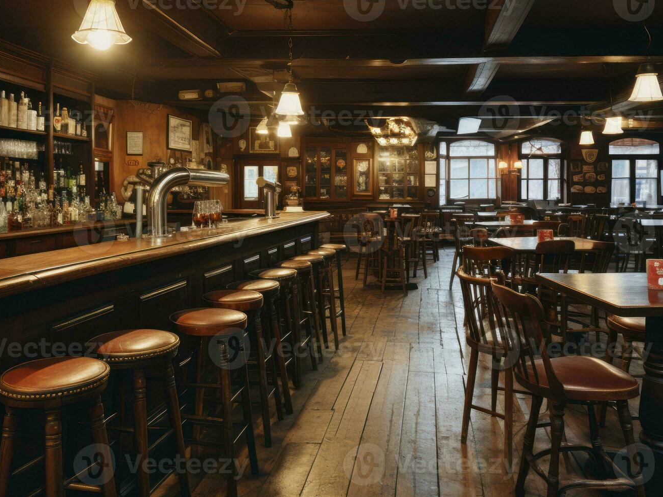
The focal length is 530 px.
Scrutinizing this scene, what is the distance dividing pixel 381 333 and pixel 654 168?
12.3 m

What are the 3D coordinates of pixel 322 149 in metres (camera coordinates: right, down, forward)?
(-0.21, -2.31, 12.37)

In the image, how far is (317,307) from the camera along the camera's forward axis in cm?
471

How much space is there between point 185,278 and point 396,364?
1904mm

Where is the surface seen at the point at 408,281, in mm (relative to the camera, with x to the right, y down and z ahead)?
(1161, 495, 8039)

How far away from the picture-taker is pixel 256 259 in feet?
13.0

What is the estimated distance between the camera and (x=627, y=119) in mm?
9814

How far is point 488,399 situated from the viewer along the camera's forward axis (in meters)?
3.36

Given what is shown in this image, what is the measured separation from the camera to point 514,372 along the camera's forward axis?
2233 millimetres

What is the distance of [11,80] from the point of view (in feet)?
15.5

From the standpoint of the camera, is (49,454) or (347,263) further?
(347,263)

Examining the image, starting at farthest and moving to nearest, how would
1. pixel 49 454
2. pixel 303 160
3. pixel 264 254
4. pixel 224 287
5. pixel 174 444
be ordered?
1. pixel 303 160
2. pixel 264 254
3. pixel 224 287
4. pixel 174 444
5. pixel 49 454

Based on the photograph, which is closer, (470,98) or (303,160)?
(470,98)

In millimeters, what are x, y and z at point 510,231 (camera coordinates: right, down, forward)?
(2073, -196, 6134)

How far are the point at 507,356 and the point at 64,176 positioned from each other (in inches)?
197

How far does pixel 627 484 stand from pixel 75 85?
19.5 ft

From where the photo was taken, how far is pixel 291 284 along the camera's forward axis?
11.6 feet

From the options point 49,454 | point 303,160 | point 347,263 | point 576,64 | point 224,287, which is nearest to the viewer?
point 49,454

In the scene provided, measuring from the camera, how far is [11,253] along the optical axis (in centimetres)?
419

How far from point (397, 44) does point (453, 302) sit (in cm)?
306

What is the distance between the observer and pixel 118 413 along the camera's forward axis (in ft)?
7.07

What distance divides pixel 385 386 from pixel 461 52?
3.74 meters

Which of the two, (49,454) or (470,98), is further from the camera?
(470,98)
